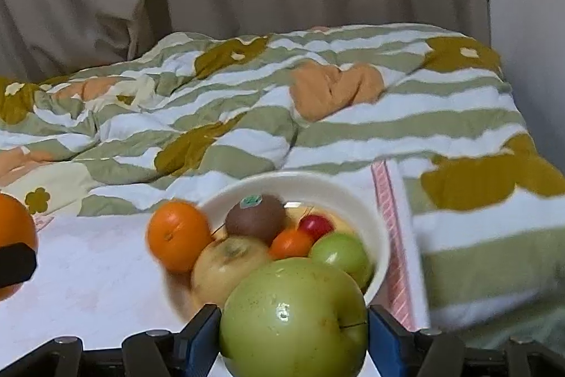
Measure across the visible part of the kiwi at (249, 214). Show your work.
True span ≈ 5.2 cm
Endpoints: (229, 209), (285, 223)
Apparent span = √((285 − 229)² + (223 − 209)²) = 58 px
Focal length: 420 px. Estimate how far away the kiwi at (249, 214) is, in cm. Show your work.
Depth = focal length × true span / apparent span = 420 × 5.2 / 58 = 37.7 cm
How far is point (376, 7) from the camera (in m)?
1.31
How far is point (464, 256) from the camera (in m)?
0.50
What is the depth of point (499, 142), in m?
0.68
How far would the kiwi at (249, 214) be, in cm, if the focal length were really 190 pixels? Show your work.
Depth = focal length × true span / apparent span = 190 × 5.2 / 58 = 17.0 cm
